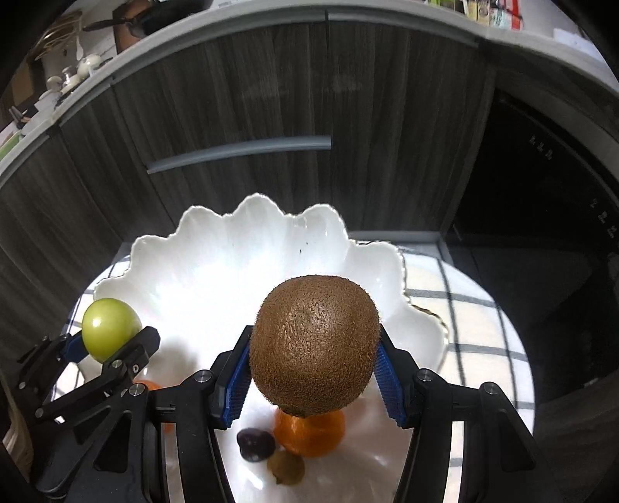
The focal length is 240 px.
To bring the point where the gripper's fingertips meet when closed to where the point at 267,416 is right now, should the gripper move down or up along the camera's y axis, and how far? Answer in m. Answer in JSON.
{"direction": "down", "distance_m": 0.076}

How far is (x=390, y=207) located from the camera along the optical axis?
712 mm

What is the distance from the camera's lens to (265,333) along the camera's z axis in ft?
0.28

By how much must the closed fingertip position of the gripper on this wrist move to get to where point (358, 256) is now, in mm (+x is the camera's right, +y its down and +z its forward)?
(32, -44, 44)

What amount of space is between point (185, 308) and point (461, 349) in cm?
26.0

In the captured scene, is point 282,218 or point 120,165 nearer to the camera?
point 282,218

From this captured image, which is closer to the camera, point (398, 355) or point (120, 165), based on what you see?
point (398, 355)

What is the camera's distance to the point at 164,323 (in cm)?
19.4

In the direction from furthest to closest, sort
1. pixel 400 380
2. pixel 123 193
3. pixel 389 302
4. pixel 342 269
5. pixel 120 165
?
1. pixel 123 193
2. pixel 120 165
3. pixel 342 269
4. pixel 389 302
5. pixel 400 380

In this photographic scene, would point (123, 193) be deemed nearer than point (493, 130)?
No

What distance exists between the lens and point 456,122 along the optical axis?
0.45 meters

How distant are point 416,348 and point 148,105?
75.5 centimetres

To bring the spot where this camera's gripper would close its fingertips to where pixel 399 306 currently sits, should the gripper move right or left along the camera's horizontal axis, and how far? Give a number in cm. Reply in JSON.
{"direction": "right", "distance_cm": 5.5}

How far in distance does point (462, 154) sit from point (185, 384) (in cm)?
74.2

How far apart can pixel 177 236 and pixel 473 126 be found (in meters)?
0.69

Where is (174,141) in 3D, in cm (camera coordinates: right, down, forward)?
(-39.2, -35.4, 52.2)

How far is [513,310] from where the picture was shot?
15.33 inches

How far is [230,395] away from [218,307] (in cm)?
15.6

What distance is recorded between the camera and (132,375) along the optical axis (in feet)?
0.31

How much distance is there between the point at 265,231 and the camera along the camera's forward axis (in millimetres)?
206

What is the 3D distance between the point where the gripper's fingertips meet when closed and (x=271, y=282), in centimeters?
9.7

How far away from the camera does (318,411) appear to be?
7.9 cm

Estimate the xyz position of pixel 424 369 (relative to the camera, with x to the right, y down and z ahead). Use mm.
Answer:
(40, 37, 73)

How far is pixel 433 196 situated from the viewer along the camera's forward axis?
65.8 cm

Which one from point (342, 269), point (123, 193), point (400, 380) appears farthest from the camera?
point (123, 193)

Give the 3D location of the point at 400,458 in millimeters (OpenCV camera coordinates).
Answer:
(65, 144, 126)

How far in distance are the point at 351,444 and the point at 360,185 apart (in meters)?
0.64
